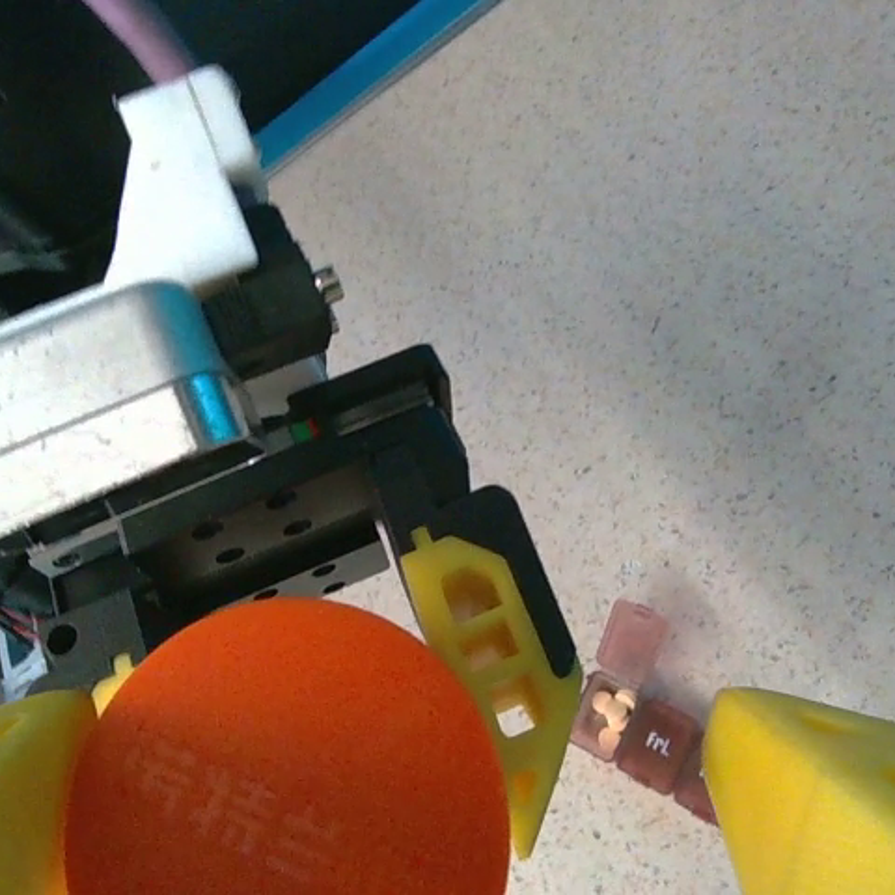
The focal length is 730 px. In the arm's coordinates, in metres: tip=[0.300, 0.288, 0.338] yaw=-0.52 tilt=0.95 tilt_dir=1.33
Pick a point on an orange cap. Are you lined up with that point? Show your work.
Orange cap: at (295, 746)
Going straight down, the gripper lands at: (401, 726)
Offset right in the picture: about -0.005 m
Offset up in the picture: about -0.003 m
Picture right, in the arm's axes = (cos(yaw), sin(yaw)) = (cos(-0.52), sin(-0.52)) = (0.868, -0.497)
Picture up, in the arm's axes = (-sin(yaw), cos(yaw)) = (0.497, 0.868)
Move = offset right * picture right + offset up * picture up = -0.005 * (0.868, -0.497) + (-0.003) * (0.497, 0.868) = (-0.006, 0.000) m
Goal = tip + move = (0.300, 0.288) + (-0.006, 0.000) = (0.294, 0.288) m
Distance to move = sqrt((-0.006)^2 + 0.000^2) = 0.006 m
Lined up (within 0.02 m)? 0.006 < 0.02, so yes
